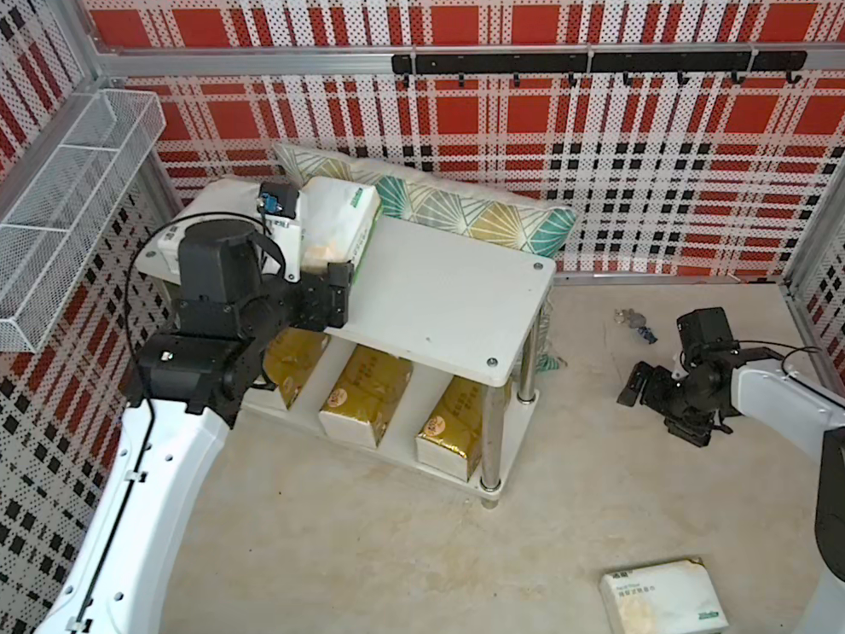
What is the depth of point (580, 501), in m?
0.947
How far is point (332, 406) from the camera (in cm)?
88.6
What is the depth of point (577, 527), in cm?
91.7
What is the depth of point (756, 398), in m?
0.668
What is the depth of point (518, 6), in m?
0.876
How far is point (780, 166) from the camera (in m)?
1.091
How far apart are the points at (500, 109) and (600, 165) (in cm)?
21.6
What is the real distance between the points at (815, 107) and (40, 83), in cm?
113.1
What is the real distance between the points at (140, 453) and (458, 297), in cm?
38.7
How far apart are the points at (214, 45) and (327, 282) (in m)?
0.517
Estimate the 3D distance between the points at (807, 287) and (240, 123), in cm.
109.6
